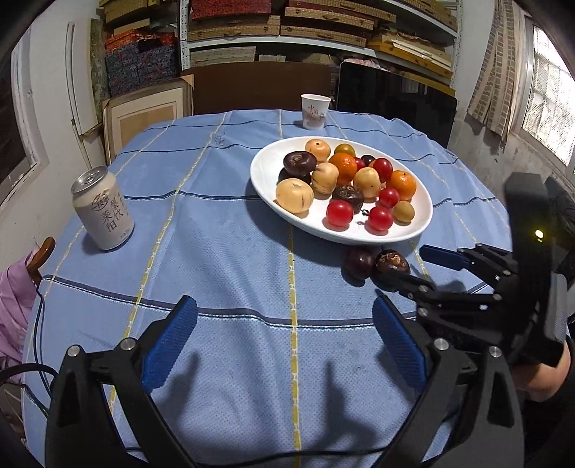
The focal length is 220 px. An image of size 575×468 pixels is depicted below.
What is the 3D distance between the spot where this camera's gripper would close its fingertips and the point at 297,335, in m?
0.061

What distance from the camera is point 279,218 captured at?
264mm

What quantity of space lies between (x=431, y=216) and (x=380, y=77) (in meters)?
1.265

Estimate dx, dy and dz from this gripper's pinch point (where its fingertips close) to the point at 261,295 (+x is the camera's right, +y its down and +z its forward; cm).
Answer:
(-2.0, 1.7, 6.2)

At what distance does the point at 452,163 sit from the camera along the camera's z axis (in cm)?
44.5

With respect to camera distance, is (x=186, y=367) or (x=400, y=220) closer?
(x=186, y=367)

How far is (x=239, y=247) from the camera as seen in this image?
0.230m

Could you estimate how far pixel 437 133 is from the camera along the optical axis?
1238 millimetres

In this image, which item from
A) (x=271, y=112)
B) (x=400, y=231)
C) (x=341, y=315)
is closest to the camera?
(x=341, y=315)

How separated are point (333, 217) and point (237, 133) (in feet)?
1.140

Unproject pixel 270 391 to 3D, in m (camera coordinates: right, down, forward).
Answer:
(-0.010, 0.113, 0.134)

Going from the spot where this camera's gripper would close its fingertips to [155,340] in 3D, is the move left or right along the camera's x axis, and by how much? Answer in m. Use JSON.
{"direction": "left", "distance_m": 0.051}

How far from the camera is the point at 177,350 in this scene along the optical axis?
8.3 centimetres

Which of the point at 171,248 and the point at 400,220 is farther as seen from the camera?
the point at 400,220

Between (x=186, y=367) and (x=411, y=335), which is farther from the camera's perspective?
(x=186, y=367)

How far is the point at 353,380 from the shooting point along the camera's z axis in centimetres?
14.2

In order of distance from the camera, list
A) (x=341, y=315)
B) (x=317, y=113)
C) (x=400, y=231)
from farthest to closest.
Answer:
1. (x=317, y=113)
2. (x=400, y=231)
3. (x=341, y=315)

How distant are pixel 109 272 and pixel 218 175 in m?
0.213

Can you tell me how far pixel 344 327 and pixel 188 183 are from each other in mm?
287

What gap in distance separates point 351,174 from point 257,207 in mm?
135

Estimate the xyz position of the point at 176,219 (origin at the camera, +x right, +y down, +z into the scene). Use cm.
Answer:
(-13.3, -2.2, 25.2)

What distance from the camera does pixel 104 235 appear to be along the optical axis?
0.195 metres

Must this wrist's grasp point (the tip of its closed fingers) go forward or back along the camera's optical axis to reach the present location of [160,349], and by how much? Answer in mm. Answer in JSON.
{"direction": "back", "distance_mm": 62}

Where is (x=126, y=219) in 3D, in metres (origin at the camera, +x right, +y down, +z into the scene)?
(-0.191, -0.022, 0.218)

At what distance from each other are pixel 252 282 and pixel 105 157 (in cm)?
161.5

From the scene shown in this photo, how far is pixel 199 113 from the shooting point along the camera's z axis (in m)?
1.099

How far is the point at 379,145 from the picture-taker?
469 millimetres
